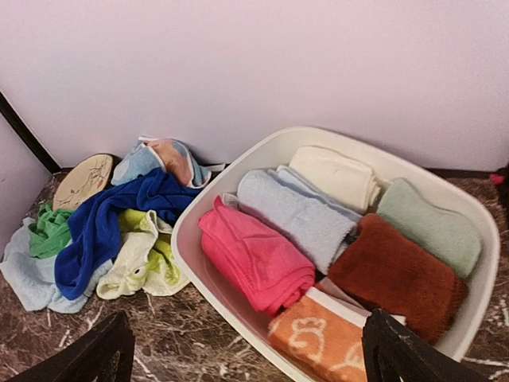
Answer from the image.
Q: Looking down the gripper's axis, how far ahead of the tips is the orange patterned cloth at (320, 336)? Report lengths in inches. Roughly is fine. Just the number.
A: 3
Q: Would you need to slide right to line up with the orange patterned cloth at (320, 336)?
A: yes
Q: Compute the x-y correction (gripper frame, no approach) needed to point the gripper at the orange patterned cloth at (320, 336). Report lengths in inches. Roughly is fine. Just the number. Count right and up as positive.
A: [3, -5]
